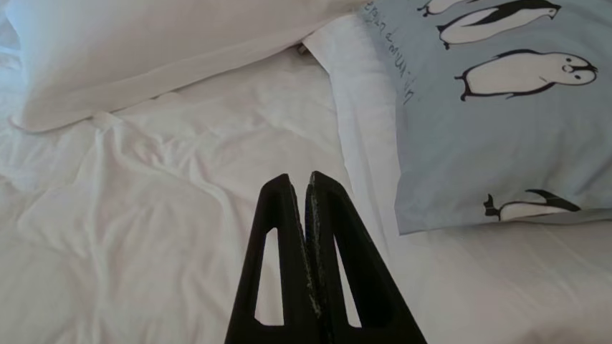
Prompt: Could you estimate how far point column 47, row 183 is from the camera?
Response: 63 cm

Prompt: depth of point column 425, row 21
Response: 64 cm

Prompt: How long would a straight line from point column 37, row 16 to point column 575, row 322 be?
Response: 93 cm

